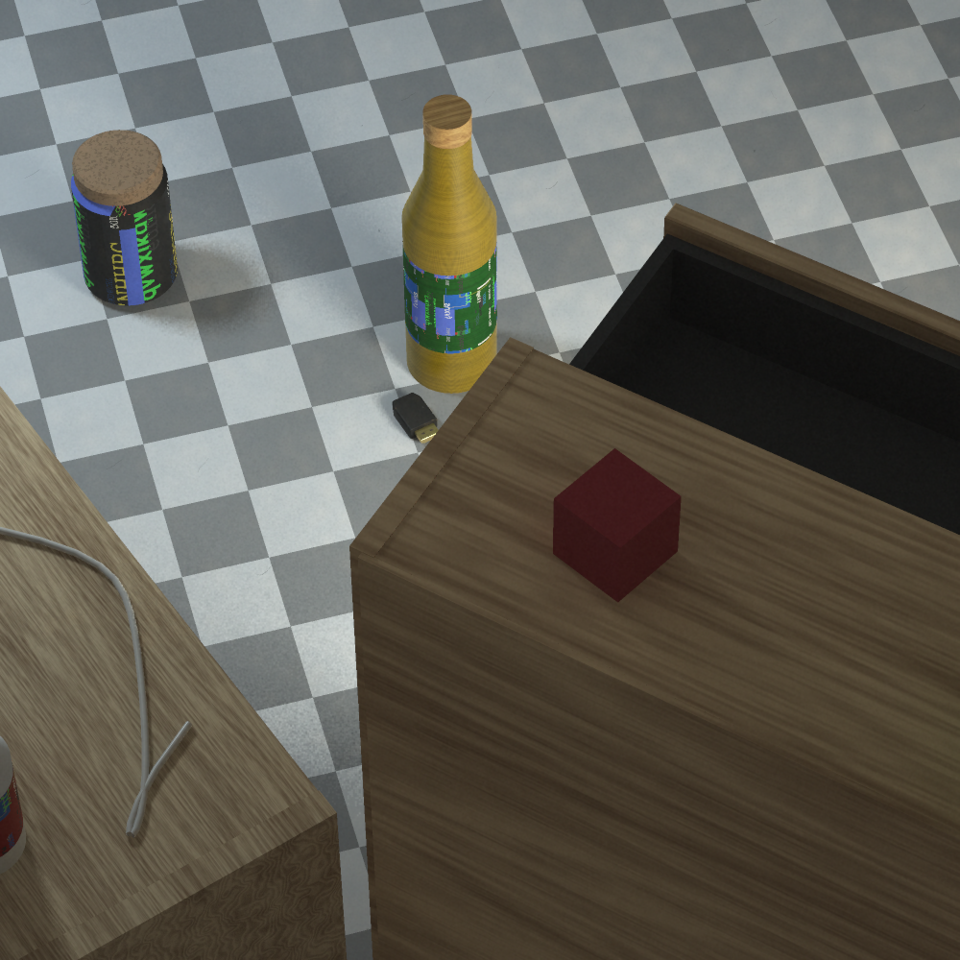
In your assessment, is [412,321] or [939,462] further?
[412,321]

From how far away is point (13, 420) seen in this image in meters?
2.005

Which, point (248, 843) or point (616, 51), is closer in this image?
point (248, 843)

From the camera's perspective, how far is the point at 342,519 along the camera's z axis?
2.223 meters

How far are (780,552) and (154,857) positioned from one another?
0.390m

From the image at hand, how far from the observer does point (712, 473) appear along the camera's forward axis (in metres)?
1.681

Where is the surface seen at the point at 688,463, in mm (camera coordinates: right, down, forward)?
(101, -8, 1685)

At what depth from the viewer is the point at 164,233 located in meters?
2.301

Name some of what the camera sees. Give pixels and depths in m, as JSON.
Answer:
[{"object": "bottle", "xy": [449, 257], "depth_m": 2.186}, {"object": "cube", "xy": [616, 524], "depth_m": 1.608}]

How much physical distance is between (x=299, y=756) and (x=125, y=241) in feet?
1.270

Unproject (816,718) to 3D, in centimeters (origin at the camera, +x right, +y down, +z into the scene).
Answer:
(15.4, 10.9, 159.0)

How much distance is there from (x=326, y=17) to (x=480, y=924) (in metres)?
0.885

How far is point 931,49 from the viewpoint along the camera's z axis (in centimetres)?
248.9

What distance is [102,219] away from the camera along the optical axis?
2.268 m

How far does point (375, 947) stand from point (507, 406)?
38.0cm

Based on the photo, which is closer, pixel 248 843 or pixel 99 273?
pixel 248 843

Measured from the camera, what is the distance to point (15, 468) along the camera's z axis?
6.505ft

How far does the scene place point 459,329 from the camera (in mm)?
2241
